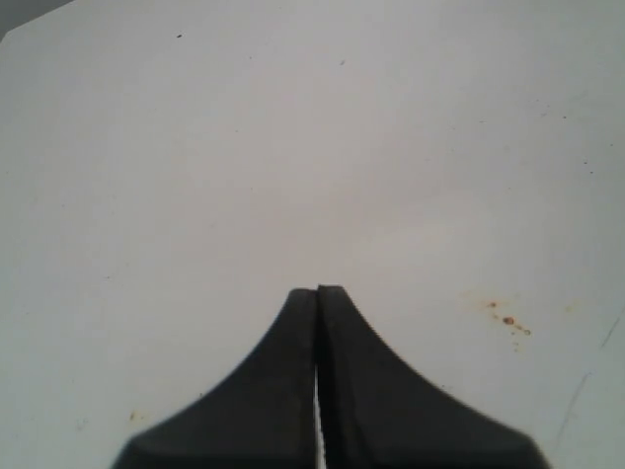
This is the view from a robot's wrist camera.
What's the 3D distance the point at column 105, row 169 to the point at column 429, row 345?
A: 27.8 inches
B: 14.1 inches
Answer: B
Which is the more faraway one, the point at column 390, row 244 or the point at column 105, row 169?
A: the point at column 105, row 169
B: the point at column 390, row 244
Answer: A
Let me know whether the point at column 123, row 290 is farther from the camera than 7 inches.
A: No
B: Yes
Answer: B
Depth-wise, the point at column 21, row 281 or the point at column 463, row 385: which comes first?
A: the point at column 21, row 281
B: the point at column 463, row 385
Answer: B
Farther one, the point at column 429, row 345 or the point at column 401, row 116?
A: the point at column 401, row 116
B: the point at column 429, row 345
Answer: A
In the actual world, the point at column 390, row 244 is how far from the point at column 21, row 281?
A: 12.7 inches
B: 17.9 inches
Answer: A
